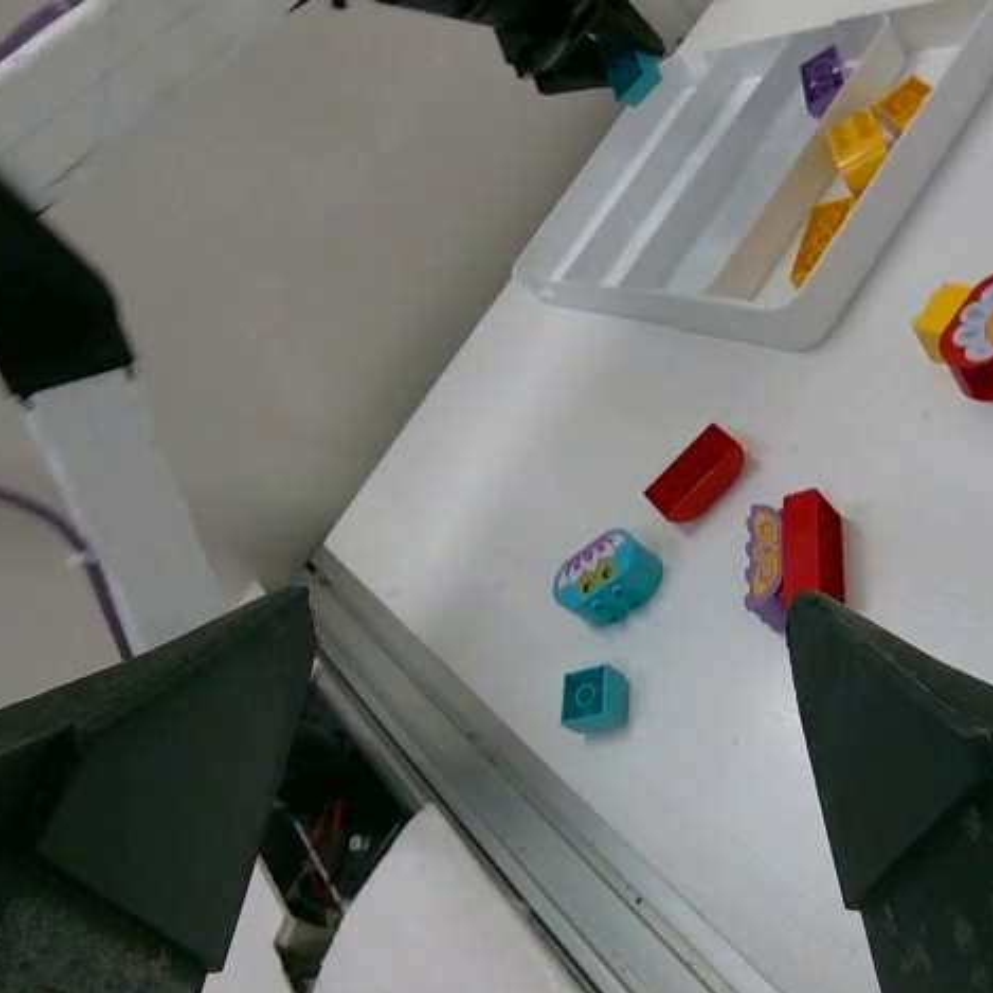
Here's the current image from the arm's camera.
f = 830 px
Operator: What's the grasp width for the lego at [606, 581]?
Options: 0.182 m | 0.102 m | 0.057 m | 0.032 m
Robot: 0.057 m
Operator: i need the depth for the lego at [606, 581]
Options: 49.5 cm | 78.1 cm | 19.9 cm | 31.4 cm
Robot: 49.5 cm
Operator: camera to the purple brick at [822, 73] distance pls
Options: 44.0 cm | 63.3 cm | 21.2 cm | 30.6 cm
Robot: 63.3 cm
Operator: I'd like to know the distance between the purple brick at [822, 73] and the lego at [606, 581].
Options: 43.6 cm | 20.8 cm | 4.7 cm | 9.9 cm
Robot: 43.6 cm
